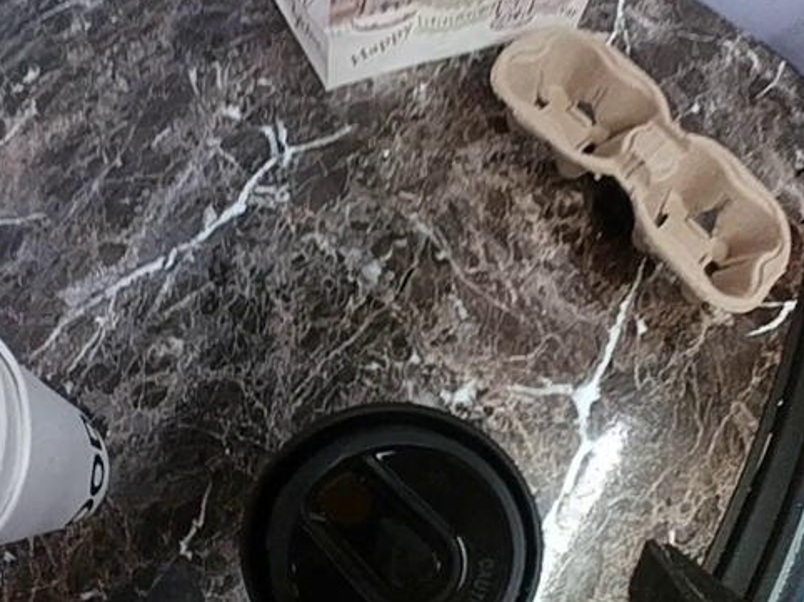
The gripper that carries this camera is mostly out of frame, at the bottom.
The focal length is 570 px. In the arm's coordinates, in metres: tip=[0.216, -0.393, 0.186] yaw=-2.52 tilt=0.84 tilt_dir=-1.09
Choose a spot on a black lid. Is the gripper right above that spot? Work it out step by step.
Black lid: pixel (391, 557)
Going straight down, the gripper lands at: (387, 568)
Error right in the image ≈ 0.002 m
Error up in the image ≈ 0.002 m
Image right, in the arm's axes = (cos(yaw), sin(yaw)) = (cos(-2.52), sin(-2.52)) = (-0.813, -0.582)
Image up, in the arm's axes = (-sin(yaw), cos(yaw)) = (0.582, -0.813)
Move = error right * image right + error up * image up = 0.002 * (-0.813, -0.582) + 0.002 * (0.582, -0.813) = (0.000, -0.003) m
Target = tip + move = (0.216, -0.393) + (0.000, -0.003) = (0.216, -0.396) m
Distance to move = sqrt(0.000^2 + (-0.003)^2) = 0.003 m
Lined up (within 0.02 m)? 0.003 < 0.02, so yes
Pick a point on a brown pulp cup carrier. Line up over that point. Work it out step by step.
Brown pulp cup carrier: pixel (572, 90)
Going straight down, the gripper lands at: (387, 568)
Error right in the image ≈ 0.137 m
Error up in the image ≈ 0.277 m
Image right, in the arm's axes = (cos(yaw), sin(yaw)) = (cos(-2.52), sin(-2.52)) = (-0.813, -0.582)
Image up, in the arm's axes = (-sin(yaw), cos(yaw)) = (0.582, -0.813)
Move = error right * image right + error up * image up = 0.137 * (-0.813, -0.582) + 0.277 * (0.582, -0.813) = (0.050, -0.305) m
Target = tip + move = (0.216, -0.393) + (0.050, -0.305) = (0.266, -0.698) m
Distance to move = sqrt(0.050^2 + (-0.305)^2) = 0.309 m
Lined up already (within 0.02 m)? 0.309 >= 0.02, so no
